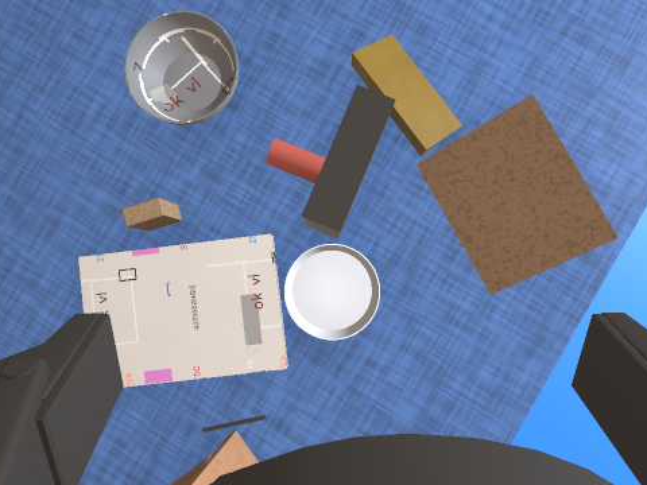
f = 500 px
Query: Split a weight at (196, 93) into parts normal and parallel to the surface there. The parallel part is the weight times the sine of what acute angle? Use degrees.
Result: about 0 deg
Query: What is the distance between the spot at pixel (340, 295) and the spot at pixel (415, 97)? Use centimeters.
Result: about 20 cm
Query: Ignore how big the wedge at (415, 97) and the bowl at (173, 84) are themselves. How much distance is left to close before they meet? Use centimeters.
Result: about 10 cm
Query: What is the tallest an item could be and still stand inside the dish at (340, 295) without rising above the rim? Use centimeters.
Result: about 3 cm
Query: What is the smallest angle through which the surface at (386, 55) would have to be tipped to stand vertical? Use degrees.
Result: about 61 deg
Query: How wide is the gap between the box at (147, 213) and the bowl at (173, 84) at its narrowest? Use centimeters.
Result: about 7 cm
